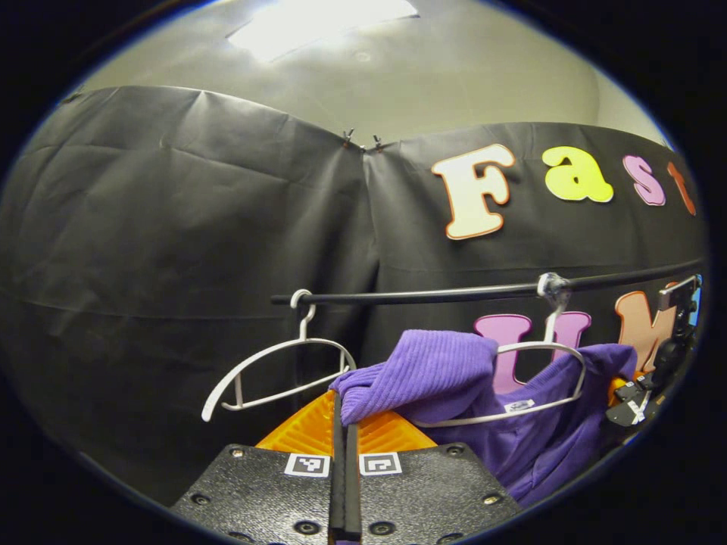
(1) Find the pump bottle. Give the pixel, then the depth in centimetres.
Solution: I don't see any pump bottle in this image.
